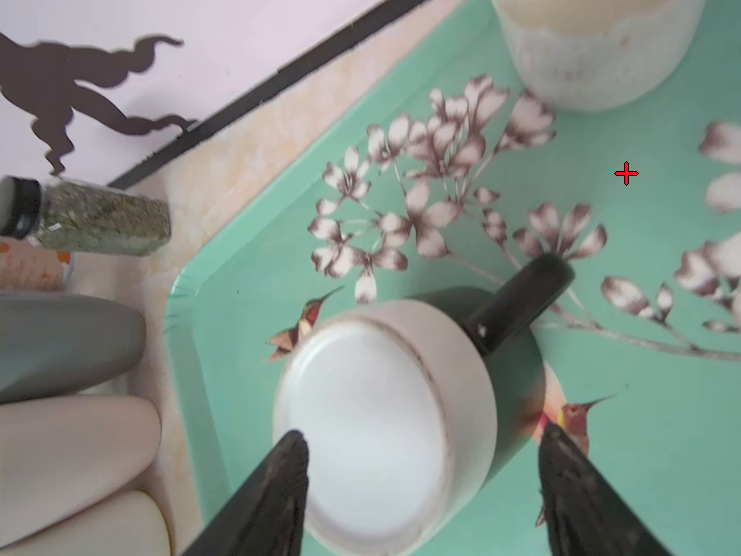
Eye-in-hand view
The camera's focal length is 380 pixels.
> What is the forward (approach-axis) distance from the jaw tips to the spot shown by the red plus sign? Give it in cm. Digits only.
11.7
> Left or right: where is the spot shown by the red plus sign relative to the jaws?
right
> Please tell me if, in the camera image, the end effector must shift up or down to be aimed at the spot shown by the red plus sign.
up
